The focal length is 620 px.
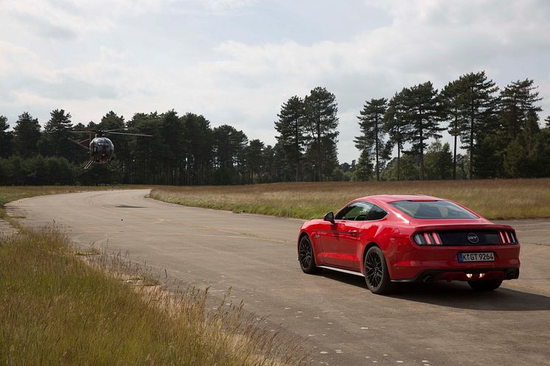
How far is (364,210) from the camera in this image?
1036cm

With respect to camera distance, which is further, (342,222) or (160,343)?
(342,222)

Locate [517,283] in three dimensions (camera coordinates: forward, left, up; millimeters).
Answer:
(10477, -4132, -1705)

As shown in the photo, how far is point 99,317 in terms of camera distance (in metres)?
5.72

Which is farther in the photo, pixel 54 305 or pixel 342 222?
pixel 342 222

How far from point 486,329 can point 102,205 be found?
42.3 meters

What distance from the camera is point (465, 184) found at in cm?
5275

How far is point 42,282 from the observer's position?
790 centimetres

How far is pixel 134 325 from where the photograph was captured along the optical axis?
5453mm

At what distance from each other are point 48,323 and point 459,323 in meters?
4.63

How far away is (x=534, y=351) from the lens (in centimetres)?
593

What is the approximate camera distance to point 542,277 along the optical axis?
1110 cm

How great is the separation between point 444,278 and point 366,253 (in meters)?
1.42

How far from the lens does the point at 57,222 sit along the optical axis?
26.8 meters

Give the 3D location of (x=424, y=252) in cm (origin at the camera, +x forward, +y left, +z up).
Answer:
(862, -209, -98)

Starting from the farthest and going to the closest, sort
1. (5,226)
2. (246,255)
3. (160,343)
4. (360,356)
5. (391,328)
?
(5,226), (246,255), (391,328), (360,356), (160,343)

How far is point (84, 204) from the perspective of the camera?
46969mm

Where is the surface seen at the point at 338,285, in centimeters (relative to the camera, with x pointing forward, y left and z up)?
(1036, -107, -172)

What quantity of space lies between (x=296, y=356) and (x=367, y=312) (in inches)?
102

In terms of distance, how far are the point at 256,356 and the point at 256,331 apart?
65.4 inches

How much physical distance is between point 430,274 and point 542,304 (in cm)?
158

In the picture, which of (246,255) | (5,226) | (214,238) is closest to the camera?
(246,255)

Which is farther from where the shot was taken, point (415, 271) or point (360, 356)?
point (415, 271)
